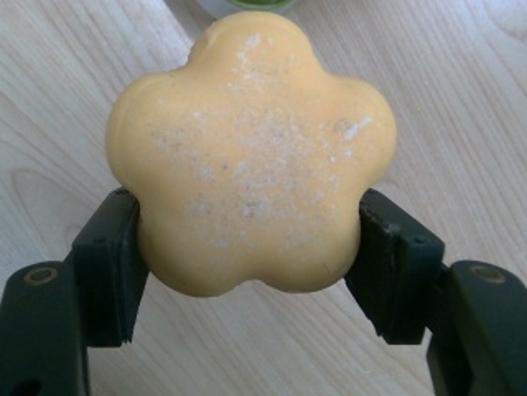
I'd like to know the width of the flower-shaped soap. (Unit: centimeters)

6.0 centimeters

